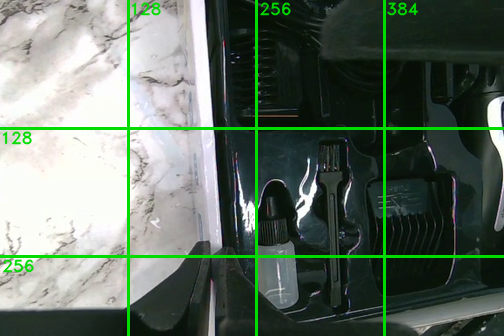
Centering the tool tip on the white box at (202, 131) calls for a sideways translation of 5 mm left.
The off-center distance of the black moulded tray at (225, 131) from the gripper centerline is 6 mm right.
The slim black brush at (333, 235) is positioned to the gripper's right.
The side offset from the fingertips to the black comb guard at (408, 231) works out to 103 mm right.
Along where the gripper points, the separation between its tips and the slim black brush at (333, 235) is 19 mm.
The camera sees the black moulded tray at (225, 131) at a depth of 155 mm.
